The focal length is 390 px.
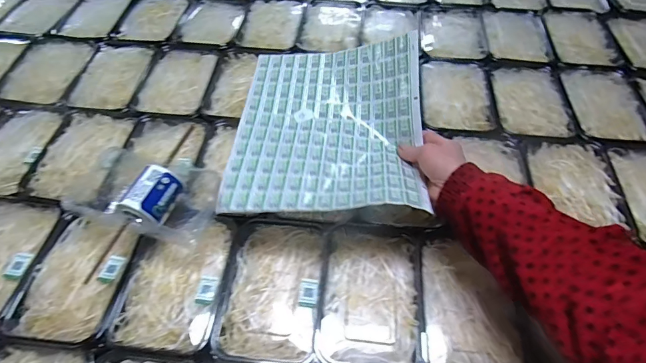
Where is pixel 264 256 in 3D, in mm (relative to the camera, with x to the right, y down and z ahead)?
(-76, 99, 514)

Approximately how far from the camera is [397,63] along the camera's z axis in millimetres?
544

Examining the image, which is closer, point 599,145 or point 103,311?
point 103,311

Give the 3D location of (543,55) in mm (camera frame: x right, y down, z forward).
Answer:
(428, -245, 760)

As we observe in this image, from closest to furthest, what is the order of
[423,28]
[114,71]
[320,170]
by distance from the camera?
[320,170] < [114,71] < [423,28]

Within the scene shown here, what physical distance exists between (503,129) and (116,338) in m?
0.634

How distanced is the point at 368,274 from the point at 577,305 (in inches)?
9.00

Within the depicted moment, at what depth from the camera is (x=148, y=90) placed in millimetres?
714

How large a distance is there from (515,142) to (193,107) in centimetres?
54.7

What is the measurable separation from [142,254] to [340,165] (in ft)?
0.946

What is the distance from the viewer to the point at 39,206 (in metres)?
0.573

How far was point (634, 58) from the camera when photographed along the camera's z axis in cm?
76.8

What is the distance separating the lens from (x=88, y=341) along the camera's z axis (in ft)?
1.493

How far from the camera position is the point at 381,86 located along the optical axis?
56.0cm

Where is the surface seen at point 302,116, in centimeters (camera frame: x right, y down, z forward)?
(-3.0, -9.5, 57.2)

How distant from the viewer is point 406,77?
53.5 centimetres

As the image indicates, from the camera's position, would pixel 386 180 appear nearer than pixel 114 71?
Yes

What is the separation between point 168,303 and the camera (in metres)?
0.479

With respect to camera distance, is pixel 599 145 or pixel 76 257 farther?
pixel 599 145

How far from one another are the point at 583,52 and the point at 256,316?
776 millimetres

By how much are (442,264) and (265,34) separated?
0.581 meters

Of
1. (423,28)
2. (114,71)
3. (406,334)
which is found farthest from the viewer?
(423,28)

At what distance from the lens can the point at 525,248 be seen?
362 millimetres
